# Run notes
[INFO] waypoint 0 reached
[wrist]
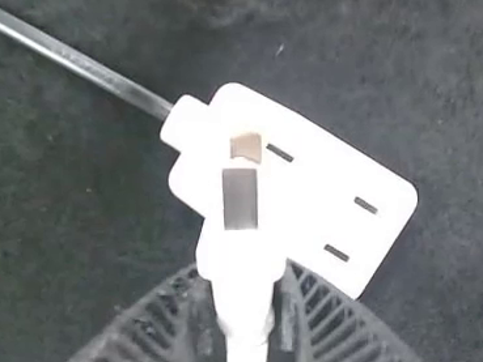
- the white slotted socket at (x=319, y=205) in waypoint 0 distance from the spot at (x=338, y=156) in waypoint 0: 1.1 cm
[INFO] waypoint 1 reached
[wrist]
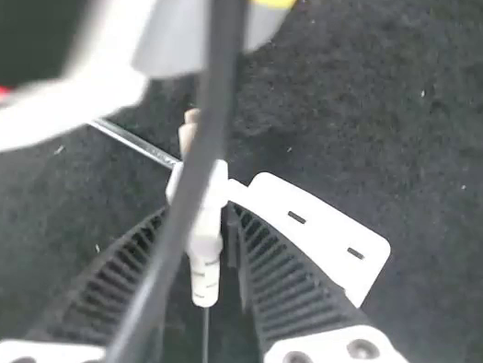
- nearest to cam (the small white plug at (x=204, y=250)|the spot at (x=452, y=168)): The small white plug at (x=204, y=250)
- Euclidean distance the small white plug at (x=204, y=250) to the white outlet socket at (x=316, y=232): 3.7 cm
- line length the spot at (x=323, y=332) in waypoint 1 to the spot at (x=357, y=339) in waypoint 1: 0.6 cm
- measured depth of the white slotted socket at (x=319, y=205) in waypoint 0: 12.4 cm
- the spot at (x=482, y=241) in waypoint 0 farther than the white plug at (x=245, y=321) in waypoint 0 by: 2.4 cm
